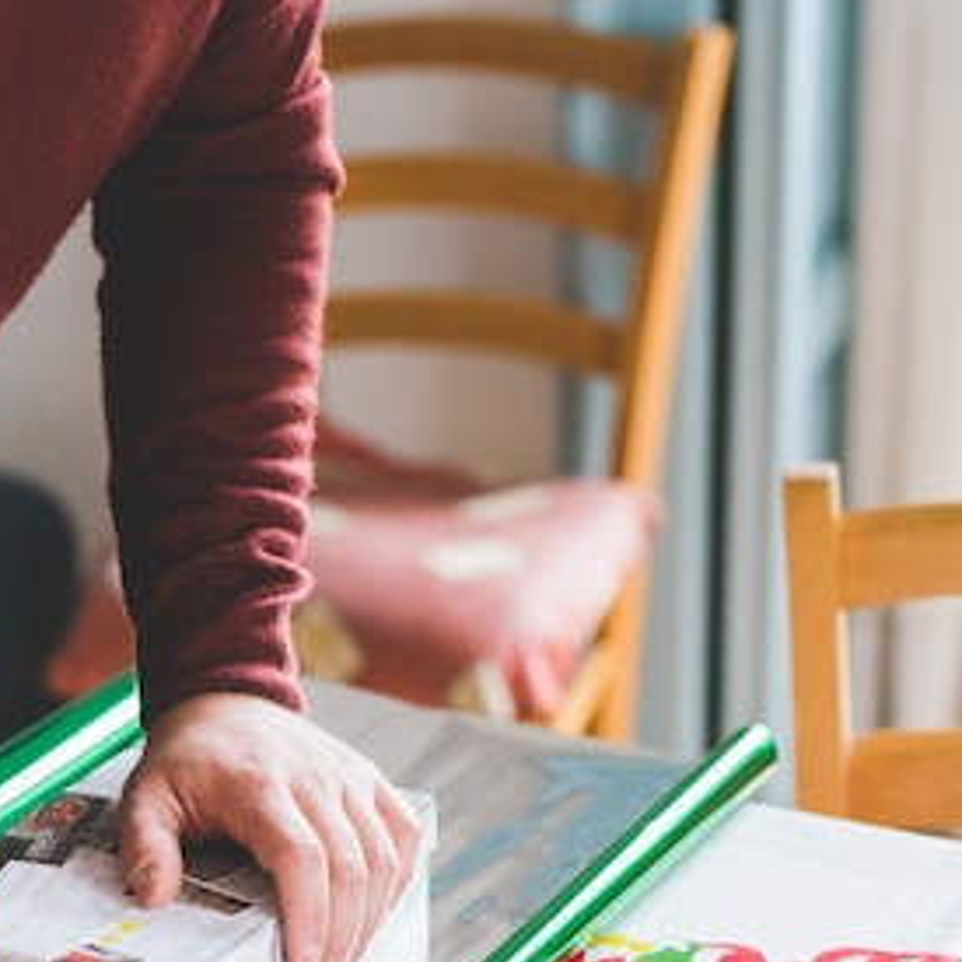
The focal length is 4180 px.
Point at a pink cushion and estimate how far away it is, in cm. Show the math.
Position in the image: (432, 575)
Endpoints: (75, 624), (641, 554)
Size in the image = √((641 − 75)² + (624 − 554)²) = 570 px
Actual size ≈ 42.1 cm
Distance = focal length × actual size ÷ size in the image = 4180 × 42.1 ÷ 570 = 308.7 cm
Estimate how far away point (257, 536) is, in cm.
195.4
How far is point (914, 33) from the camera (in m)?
3.18
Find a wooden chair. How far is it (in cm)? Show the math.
Position in the image: (498, 533)
Endpoints: (477, 708), (554, 22)
Size in the image = √((554 − 477)² + (708 − 22)²) = 690 px
Actual size ≈ 52.4 cm
Distance = focal length × actual size ÷ size in the image = 4180 × 52.4 ÷ 690 = 317.4 cm
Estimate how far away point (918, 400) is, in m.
3.27
